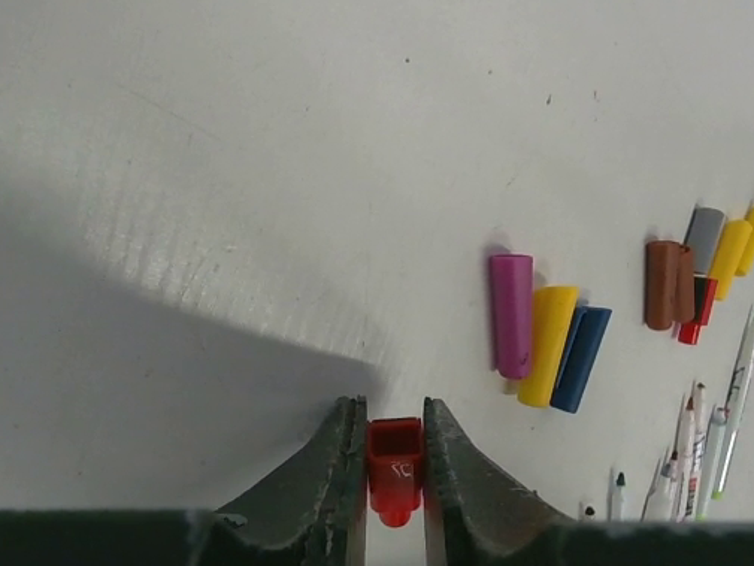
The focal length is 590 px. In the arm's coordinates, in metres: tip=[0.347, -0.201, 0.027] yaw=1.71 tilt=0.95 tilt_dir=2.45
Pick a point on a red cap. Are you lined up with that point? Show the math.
Red cap: at (394, 439)
Going straight down, the gripper lands at: (370, 399)
Gap right in the picture ≈ -0.011 m (measured parallel to the ground, though from here the point appears right of the landing spot)
Gap up in the picture ≈ 0.000 m
Picture right, in the arm's axes = (cos(yaw), sin(yaw)) = (cos(1.71), sin(1.71)) = (-0.139, 0.990)
Picture up, in the arm's axes = (-sin(yaw), cos(yaw)) = (-0.990, -0.139)
Move = gap right * picture right + gap up * picture up = -0.011 * (-0.139, 0.990) + 0.000 * (-0.990, -0.139) = (0.002, -0.011) m
Target = tip + move = (0.347, -0.201) + (0.002, -0.011) = (0.349, -0.212) m
Length of the move = sqrt(0.002^2 + (-0.011)^2) = 0.011 m
Lined up (within 0.02 m)? 0.011 < 0.02, so yes
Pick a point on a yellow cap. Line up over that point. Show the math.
Yellow cap: at (554, 303)
Going straight down, the gripper lands at: (370, 399)
Gap right in the picture ≈ 0.070 m
Gap up in the picture ≈ 0.016 m
Picture right, in the arm's axes = (cos(yaw), sin(yaw)) = (cos(1.71), sin(1.71)) = (-0.139, 0.990)
Picture up, in the arm's axes = (-sin(yaw), cos(yaw)) = (-0.990, -0.139)
Move = gap right * picture right + gap up * picture up = 0.070 * (-0.139, 0.990) + 0.016 * (-0.990, -0.139) = (-0.026, 0.067) m
Target = tip + move = (0.347, -0.201) + (-0.026, 0.067) = (0.321, -0.134) m
Length of the move = sqrt((-0.026)^2 + 0.067^2) = 0.072 m
Lined up before the move (within 0.02 m)? 0.072 >= 0.02, so no
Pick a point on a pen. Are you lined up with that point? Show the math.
Pen: at (736, 395)
Going straight down, the gripper lands at: (370, 399)
Gap right in the picture ≈ 0.313 m
Gap up in the picture ≈ -0.086 m
Picture right, in the arm's axes = (cos(yaw), sin(yaw)) = (cos(1.71), sin(1.71)) = (-0.139, 0.990)
Picture up, in the arm's axes = (-sin(yaw), cos(yaw)) = (-0.990, -0.139)
Move = gap right * picture right + gap up * picture up = 0.313 * (-0.139, 0.990) + (-0.086) * (-0.990, -0.139) = (0.042, 0.322) m
Target = tip + move = (0.347, -0.201) + (0.042, 0.322) = (0.389, 0.121) m
Length of the move = sqrt(0.042^2 + 0.322^2) = 0.325 m
Lined up (within 0.02 m)? 0.325 >= 0.02, so no
